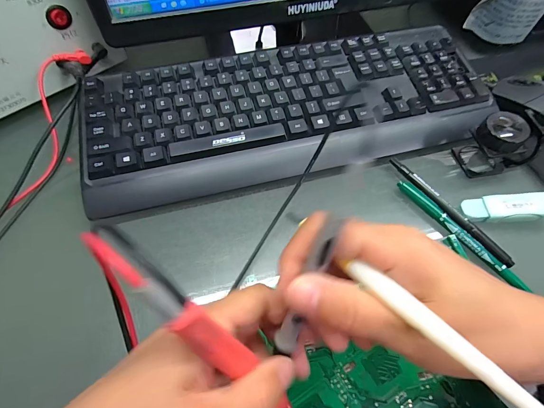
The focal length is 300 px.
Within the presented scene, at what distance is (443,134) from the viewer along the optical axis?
330mm

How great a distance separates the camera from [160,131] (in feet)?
0.966

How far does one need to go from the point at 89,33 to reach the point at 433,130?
390 mm

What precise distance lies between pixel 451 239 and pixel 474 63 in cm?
29.7

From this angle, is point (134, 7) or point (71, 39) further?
point (71, 39)

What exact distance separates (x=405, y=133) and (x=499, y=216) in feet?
0.387

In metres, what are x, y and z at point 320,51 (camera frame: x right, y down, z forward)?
(0.055, -0.176, 0.349)

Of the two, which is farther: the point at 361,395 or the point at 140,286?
the point at 361,395

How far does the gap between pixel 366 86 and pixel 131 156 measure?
0.839 ft

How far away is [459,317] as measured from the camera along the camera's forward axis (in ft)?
0.405

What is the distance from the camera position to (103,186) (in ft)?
0.899

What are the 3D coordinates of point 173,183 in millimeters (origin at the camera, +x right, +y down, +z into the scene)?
(-94, -19, 290)

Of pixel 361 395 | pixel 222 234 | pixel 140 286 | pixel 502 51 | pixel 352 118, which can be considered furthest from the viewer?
pixel 502 51

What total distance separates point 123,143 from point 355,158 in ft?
0.752

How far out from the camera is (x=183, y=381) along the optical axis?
0.424ft

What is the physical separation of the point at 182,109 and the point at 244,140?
7.2 centimetres

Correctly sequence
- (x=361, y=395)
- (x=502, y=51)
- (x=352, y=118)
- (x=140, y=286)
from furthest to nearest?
1. (x=502, y=51)
2. (x=352, y=118)
3. (x=361, y=395)
4. (x=140, y=286)

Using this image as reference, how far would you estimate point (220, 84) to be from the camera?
0.321 m

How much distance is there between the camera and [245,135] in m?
0.296

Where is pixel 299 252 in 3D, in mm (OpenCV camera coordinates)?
(14, 24, 148)

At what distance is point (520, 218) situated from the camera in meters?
0.280

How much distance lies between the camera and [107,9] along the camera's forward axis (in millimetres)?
291

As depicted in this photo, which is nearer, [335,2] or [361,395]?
[361,395]
